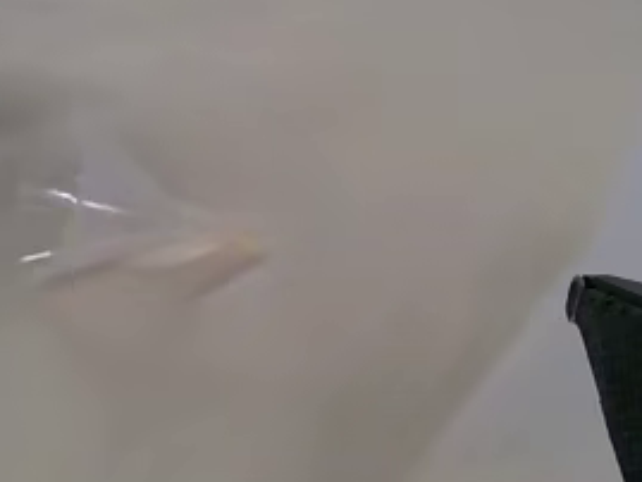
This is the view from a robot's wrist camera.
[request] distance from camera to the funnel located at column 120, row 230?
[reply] 33.0 centimetres
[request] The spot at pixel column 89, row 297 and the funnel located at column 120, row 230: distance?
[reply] 3.7 centimetres
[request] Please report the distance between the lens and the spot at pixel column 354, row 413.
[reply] 26.8 centimetres
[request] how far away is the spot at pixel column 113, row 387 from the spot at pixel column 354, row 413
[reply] 7.0 centimetres
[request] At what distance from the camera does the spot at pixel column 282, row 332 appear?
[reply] 29.7 centimetres
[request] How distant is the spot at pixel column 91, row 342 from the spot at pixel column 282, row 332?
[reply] 6.0 centimetres
